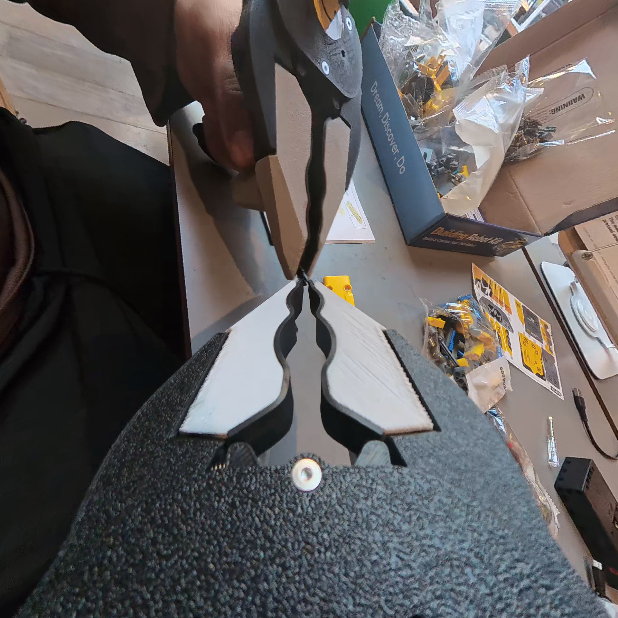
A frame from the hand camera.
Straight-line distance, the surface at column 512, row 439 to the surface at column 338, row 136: 0.32 meters.
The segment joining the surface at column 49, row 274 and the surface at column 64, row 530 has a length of 0.19 meters.
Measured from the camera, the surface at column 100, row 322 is 0.23 meters away.
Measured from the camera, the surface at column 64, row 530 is 0.17 meters away.
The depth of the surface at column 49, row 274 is 0.22 meters.
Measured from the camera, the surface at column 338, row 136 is 0.16 meters away.
